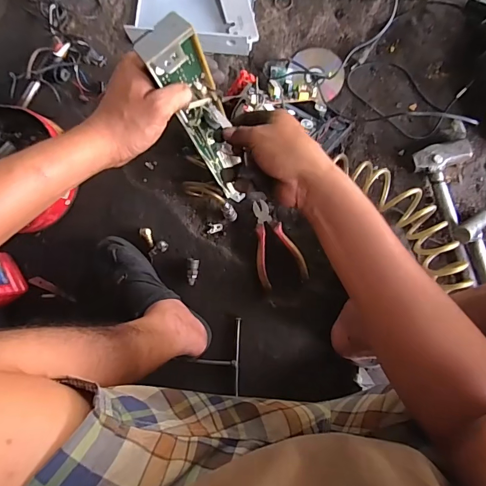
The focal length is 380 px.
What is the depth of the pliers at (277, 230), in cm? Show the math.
Edges: (253, 199), (307, 279)
Physical size across the line of sight ≈ 18.5 cm
Apparent size = sqrt((307 - 253)^2 + (279 - 199)^2) = 97 px
Distance = focal length * physical size / apparent size = 380 * 18.5 / 97 = 72.5 cm
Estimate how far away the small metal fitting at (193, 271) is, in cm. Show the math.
Edges: (193, 258), (192, 286)
Physical size across the line of sight ≈ 5.4 cm
Apparent size = sqrt((193 - 192)^2 + (286 - 258)^2) = 28 px
Distance = focal length * physical size / apparent size = 380 * 5.4 / 28 = 73.3 cm
